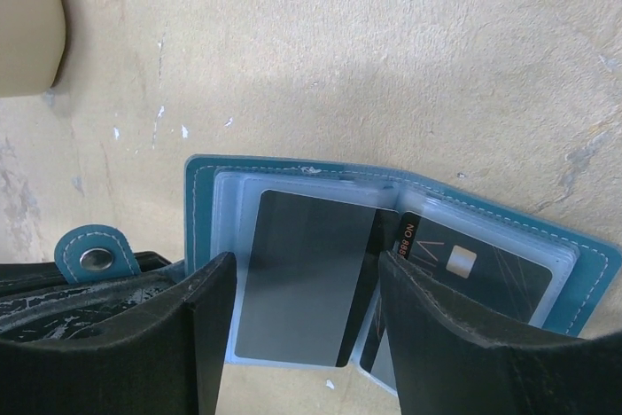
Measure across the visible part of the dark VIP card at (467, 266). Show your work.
True size ~ 5.1 cm
Opposite edges: (399, 237), (540, 297)
Apparent size = sqrt((540 - 399)**2 + (297 - 237)**2) = 153 px
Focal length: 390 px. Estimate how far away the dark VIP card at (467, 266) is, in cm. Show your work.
Distance = focal length * true size / apparent size = 390 * 5.1 / 153 = 13.0 cm
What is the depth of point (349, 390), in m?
0.209
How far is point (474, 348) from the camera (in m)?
0.065
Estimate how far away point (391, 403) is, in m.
0.194
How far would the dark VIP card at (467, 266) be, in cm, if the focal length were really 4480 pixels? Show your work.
Distance = focal length * true size / apparent size = 4480 * 5.1 / 153 = 149.3 cm
